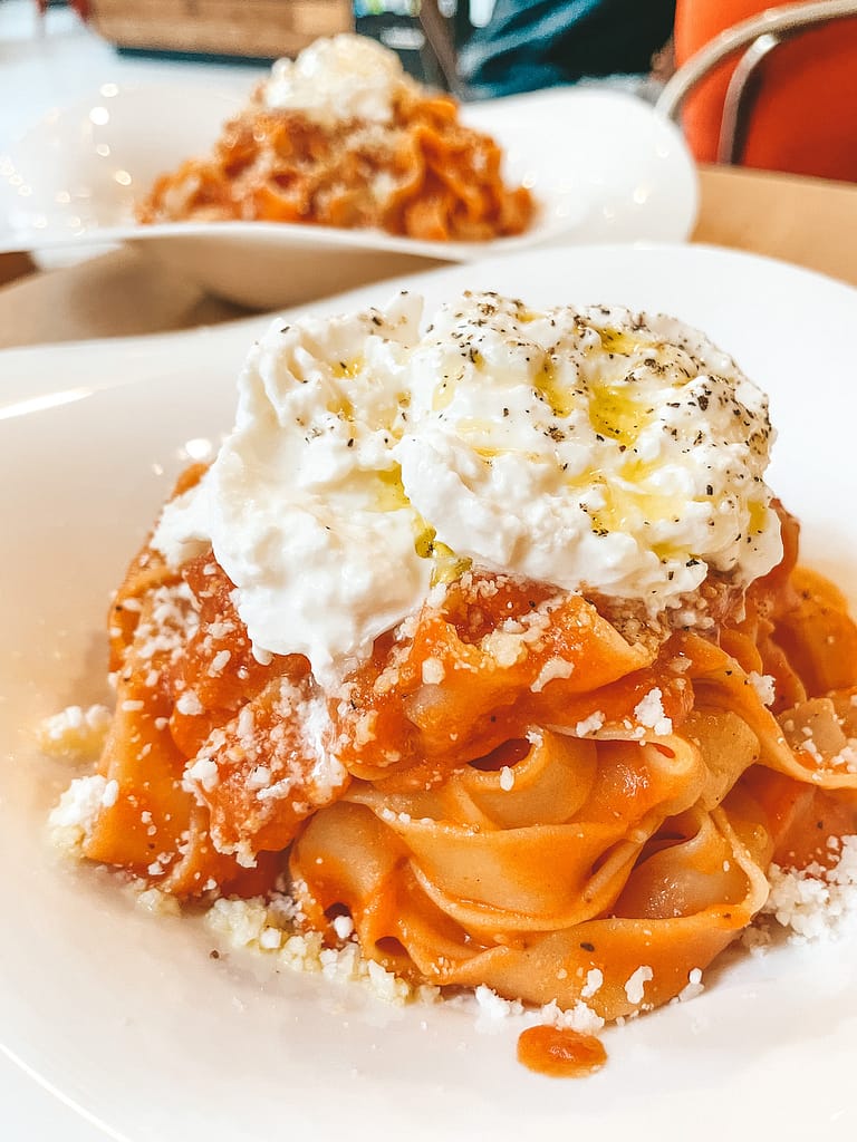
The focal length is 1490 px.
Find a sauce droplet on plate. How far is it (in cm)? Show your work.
Pixel: (560, 1052)
Edge pixels: (518, 1045), (606, 1058)
Apparent size = √((606 - 518)² + (1058 - 1045)²) = 89 px
True size ≈ 1.2 cm
Depth = focal length × true size / apparent size = 1490 × 1.2 / 89 = 20.1 cm
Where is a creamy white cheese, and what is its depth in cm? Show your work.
Pixel: (474, 467)
Edge pixels: (163, 513), (767, 431)
Apparent size = √((767 - 163)² + (513 - 431)²) = 610 px
True size ≈ 8.8 cm
Depth = focal length × true size / apparent size = 1490 × 8.8 / 610 = 21.5 cm
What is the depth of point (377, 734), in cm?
21.1
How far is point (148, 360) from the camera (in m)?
0.298
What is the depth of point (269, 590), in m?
0.212
